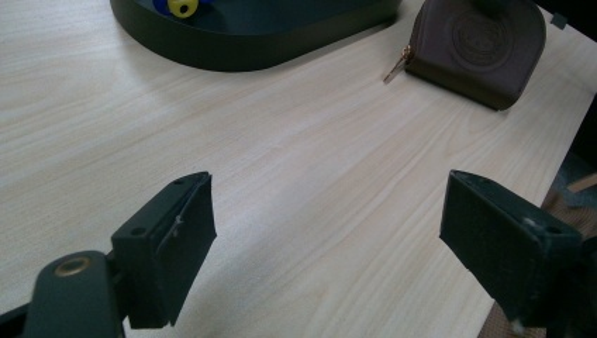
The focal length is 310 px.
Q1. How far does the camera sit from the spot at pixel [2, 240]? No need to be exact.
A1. 13 cm.

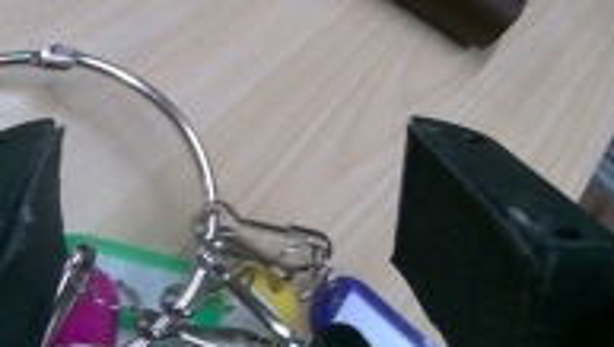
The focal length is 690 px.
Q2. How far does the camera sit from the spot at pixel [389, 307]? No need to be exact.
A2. 20 cm.

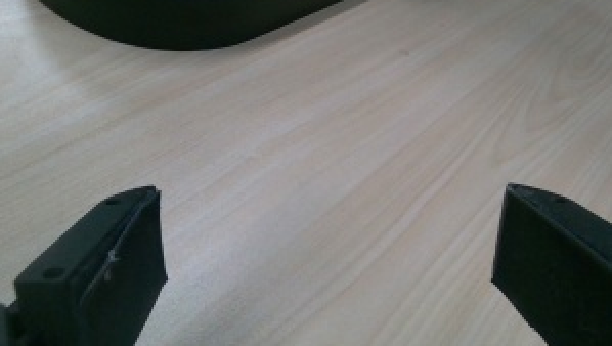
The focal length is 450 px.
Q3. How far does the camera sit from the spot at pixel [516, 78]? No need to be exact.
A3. 28 cm.

